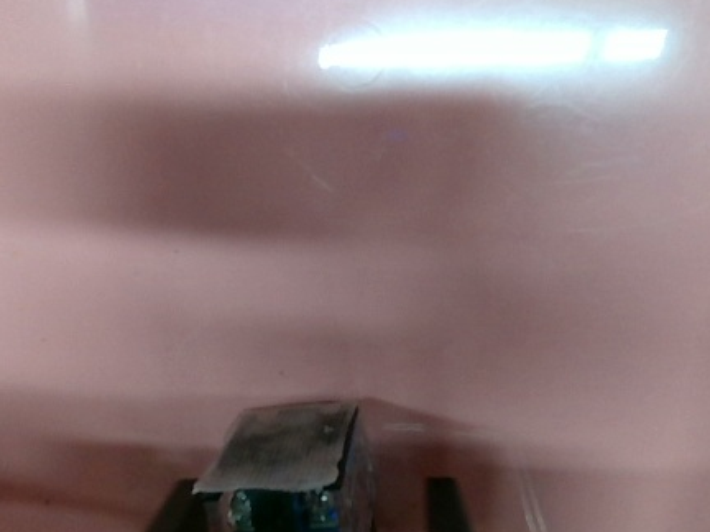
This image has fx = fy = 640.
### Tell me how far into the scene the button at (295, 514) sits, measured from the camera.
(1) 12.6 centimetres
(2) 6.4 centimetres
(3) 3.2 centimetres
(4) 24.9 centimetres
(1) 12.6 centimetres

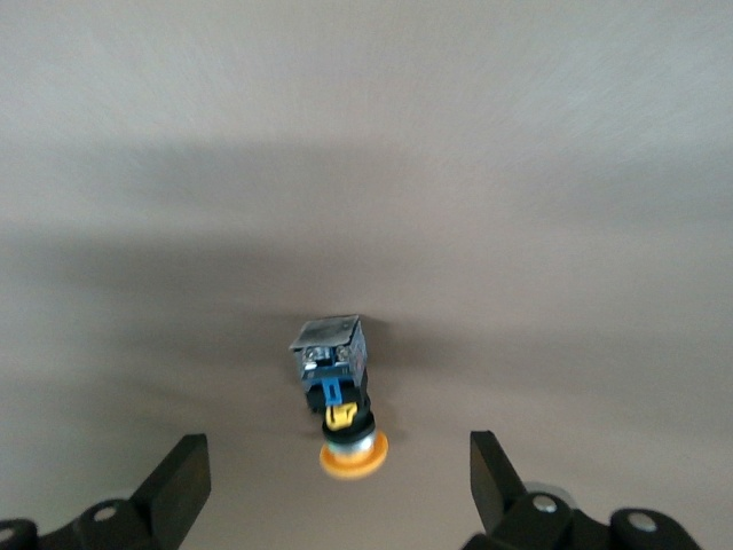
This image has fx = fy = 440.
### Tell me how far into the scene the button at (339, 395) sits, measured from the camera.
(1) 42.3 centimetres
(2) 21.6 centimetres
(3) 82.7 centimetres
(2) 21.6 centimetres

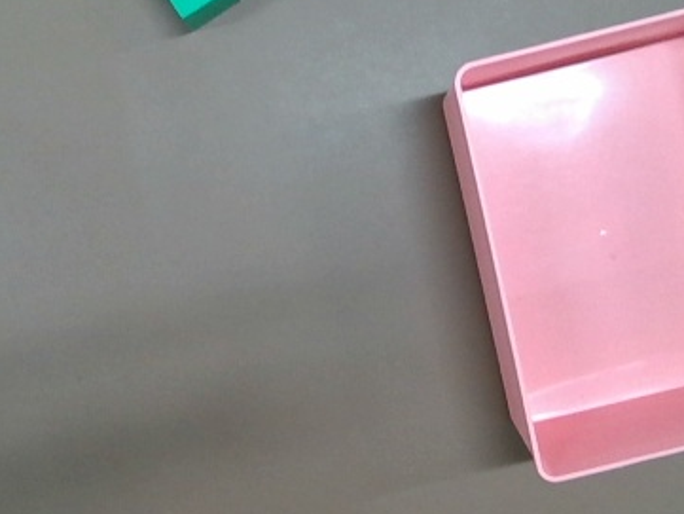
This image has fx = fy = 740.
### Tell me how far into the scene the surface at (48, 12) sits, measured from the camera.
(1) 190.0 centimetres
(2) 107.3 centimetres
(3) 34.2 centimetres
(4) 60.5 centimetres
(4) 60.5 centimetres

